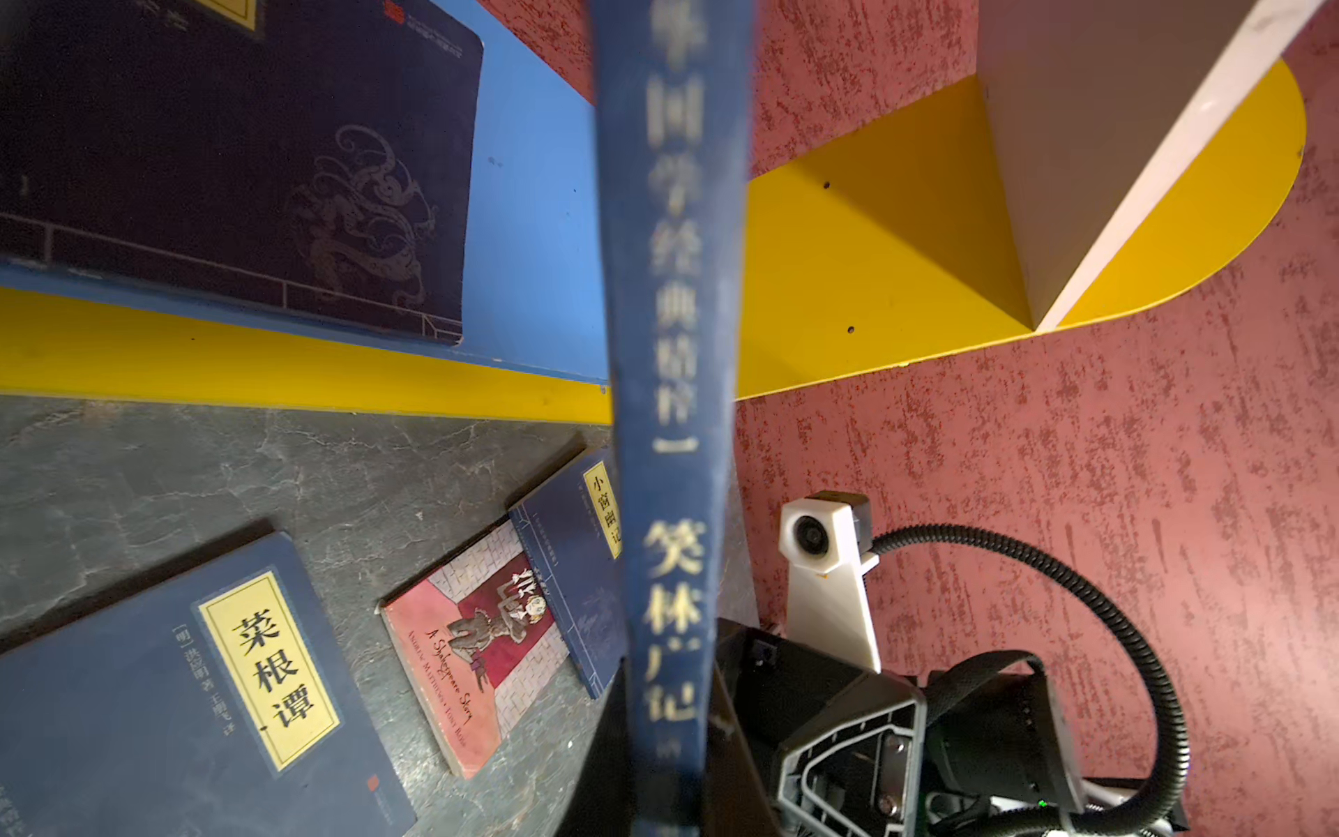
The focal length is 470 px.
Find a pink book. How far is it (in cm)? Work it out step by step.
Location: (481, 649)
Edge pixels: (443, 564), (515, 723)
Size in the image = sqrt((515 - 443)^2 + (723 - 564)^2) = 175 px
Physical size ≈ 13.0 cm
Distance from the camera = focal length * physical size / size in the image = 470 * 13.0 / 175 = 34.9 cm
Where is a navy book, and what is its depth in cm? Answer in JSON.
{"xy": [565, 518], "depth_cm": 43.8}
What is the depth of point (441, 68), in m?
0.202
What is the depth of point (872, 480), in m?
0.772
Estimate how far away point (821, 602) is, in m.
0.251
